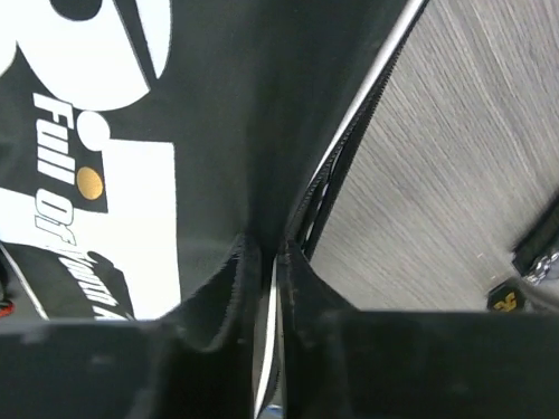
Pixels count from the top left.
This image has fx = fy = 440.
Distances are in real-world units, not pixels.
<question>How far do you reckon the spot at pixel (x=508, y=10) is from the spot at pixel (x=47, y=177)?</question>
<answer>Approx. 20.5 cm</answer>
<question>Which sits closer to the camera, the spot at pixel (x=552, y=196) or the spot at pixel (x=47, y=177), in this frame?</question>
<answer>The spot at pixel (x=47, y=177)</answer>
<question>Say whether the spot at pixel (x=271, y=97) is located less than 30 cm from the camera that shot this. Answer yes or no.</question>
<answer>Yes</answer>
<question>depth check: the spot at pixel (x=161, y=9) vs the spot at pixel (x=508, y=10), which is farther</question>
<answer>The spot at pixel (x=508, y=10)</answer>
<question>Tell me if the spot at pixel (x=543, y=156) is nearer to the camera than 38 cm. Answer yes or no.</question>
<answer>Yes</answer>
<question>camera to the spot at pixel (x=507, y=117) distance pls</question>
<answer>Approx. 22.3 cm</answer>
